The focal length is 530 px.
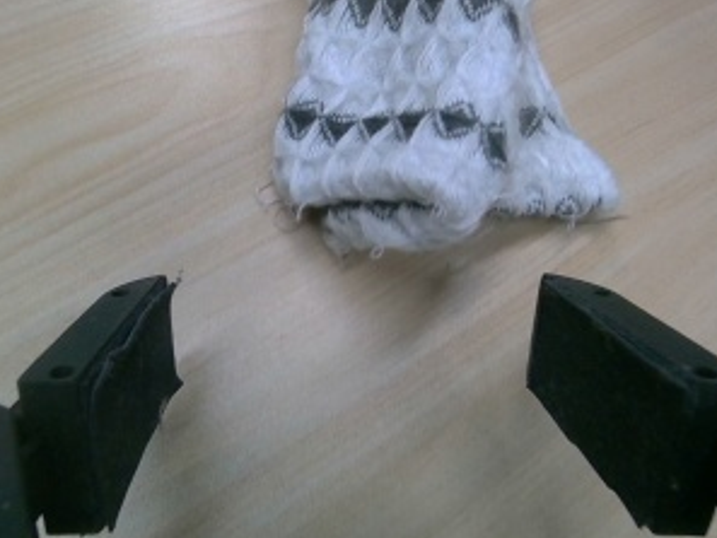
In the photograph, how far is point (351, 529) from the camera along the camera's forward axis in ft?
0.35

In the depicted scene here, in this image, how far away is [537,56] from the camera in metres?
0.17

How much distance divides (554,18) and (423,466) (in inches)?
6.16

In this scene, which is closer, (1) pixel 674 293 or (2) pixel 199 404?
(2) pixel 199 404

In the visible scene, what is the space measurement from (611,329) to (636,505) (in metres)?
0.03

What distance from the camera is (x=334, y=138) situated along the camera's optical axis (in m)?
0.13

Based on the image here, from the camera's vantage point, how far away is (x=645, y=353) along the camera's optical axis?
7.5 centimetres

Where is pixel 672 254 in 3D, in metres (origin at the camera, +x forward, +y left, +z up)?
(0.149, -0.083, 0.004)

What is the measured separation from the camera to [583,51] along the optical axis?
0.18m

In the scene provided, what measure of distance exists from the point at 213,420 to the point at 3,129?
100mm

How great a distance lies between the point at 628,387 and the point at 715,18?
7.17 inches

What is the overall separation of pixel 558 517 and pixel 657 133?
0.12 m

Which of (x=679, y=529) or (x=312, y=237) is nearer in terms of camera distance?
(x=679, y=529)

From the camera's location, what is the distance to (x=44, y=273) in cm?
11.8

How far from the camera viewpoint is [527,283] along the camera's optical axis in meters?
0.14

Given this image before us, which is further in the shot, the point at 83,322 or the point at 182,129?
the point at 182,129

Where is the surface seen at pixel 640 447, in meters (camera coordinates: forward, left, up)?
(0.075, -0.038, -0.024)

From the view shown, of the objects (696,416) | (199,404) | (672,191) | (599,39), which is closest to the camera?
(696,416)

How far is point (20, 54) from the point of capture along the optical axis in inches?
5.75

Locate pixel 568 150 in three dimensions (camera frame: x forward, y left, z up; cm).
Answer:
(14.3, -5.4, 3.1)

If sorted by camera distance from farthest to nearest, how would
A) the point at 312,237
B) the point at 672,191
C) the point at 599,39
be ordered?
the point at 599,39 → the point at 672,191 → the point at 312,237

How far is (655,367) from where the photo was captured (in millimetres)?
73

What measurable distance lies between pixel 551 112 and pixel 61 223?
5.40 inches
